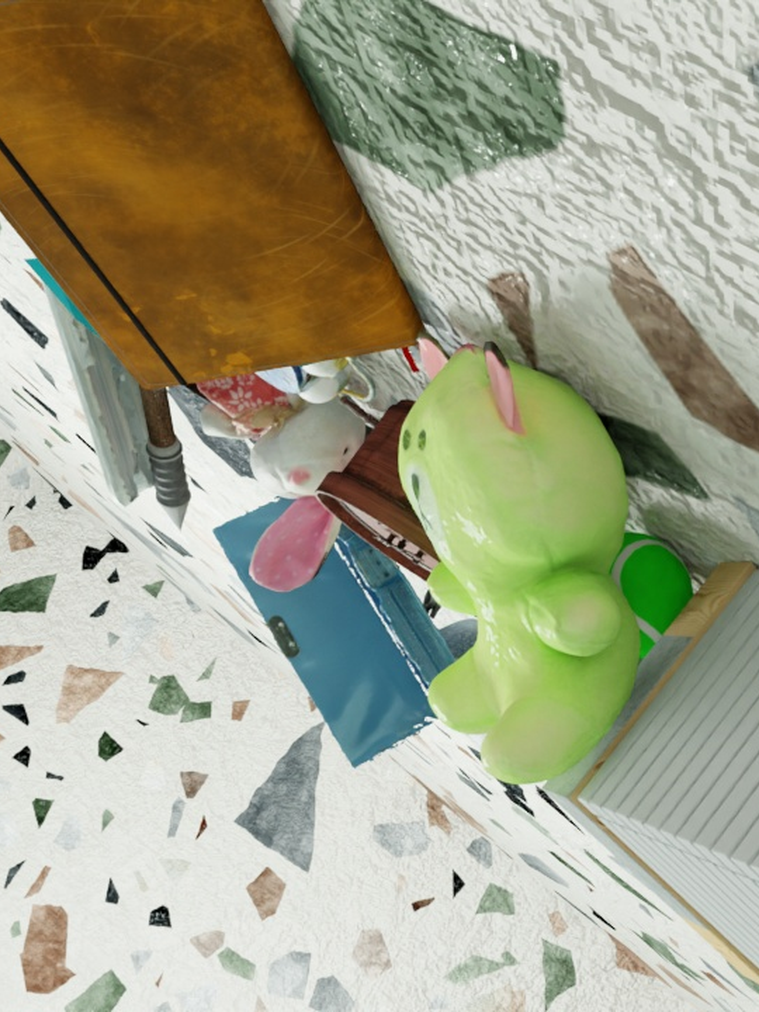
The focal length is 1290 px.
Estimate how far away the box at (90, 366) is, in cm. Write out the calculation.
Endpoints: (40, 262), (126, 505)
True size ~ 17.1 cm
Size in the image = sqrt((126 - 40)**2 + (505 - 262)**2) = 258 px
Distance from the camera = focal length * true size / size in the image = 1290 * 17.1 / 258 = 85.5 cm
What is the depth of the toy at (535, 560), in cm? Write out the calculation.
Endpoints: (492, 342), (549, 780)
True size ~ 20.5 cm
Size in the image = sqrt((549 - 492)**2 + (780 - 342)**2) = 442 px
Distance from the camera = focal length * true size / size in the image = 1290 * 20.5 / 442 = 59.8 cm
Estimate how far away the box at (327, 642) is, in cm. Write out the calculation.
Endpoints: (276, 499), (415, 734)
True size ~ 20.9 cm
Size in the image = sqrt((415 - 276)**2 + (734 - 499)**2) = 273 px
Distance from the camera = focal length * true size / size in the image = 1290 * 20.9 / 273 = 98.8 cm
